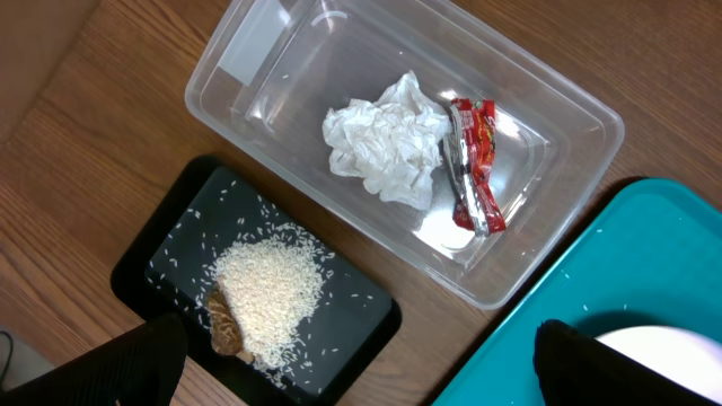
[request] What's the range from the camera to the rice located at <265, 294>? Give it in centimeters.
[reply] It's roughly 40.8 cm from the lens.
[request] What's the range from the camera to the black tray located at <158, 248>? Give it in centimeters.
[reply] It's roughly 41.9 cm from the lens.
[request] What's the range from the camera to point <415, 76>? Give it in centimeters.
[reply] It's roughly 38.7 cm from the lens.
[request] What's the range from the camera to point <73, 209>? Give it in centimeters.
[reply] It's roughly 43.0 cm from the lens.
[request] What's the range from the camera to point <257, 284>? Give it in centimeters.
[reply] It's roughly 40.8 cm from the lens.
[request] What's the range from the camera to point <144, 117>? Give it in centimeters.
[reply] It's roughly 41.7 cm from the lens.
